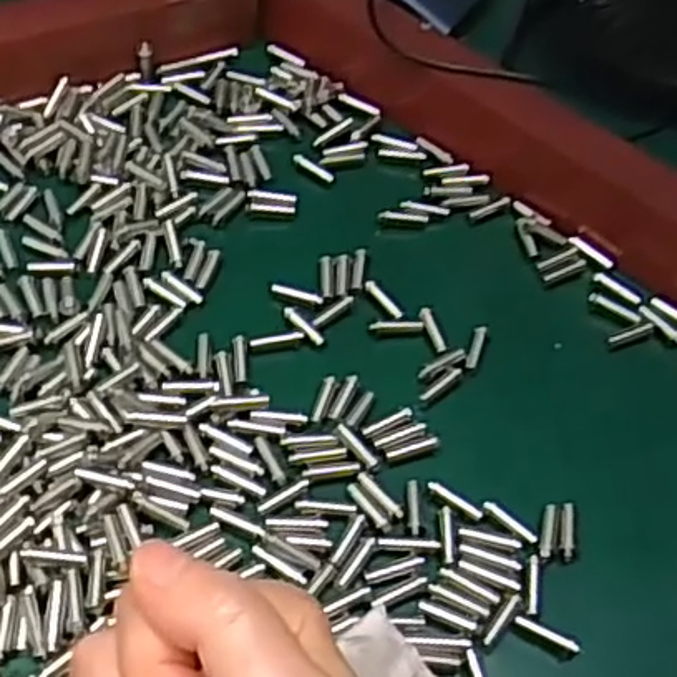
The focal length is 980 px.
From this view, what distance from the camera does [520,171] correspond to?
433mm

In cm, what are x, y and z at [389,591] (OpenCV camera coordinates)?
(1.6, 8.2, 31.8)

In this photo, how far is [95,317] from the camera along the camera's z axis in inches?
14.45

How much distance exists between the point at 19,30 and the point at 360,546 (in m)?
0.271

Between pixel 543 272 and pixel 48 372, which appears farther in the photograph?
pixel 543 272

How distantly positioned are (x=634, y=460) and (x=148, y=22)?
31.9 cm

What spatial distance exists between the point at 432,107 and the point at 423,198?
0.148ft

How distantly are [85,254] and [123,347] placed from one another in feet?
0.169

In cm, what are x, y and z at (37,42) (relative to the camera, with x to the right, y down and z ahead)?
(-13.3, -13.0, 42.5)

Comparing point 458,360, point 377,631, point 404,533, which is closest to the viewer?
point 377,631

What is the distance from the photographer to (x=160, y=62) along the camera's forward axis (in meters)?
0.457

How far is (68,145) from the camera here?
417mm

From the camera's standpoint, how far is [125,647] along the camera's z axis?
0.690 feet

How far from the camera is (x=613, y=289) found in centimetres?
41.2

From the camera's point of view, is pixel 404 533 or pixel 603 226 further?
pixel 603 226

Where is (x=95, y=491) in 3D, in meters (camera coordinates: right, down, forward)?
(-0.083, 0.052, 0.326)

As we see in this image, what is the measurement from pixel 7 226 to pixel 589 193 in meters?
0.241

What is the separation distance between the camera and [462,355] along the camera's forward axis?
0.380 meters

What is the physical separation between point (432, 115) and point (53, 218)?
0.173m

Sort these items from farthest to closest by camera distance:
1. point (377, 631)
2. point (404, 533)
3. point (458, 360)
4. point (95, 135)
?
1. point (95, 135)
2. point (458, 360)
3. point (404, 533)
4. point (377, 631)

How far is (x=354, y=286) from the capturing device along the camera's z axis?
0.396 m

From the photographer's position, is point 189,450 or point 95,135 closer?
point 189,450

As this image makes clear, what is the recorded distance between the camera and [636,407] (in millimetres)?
494
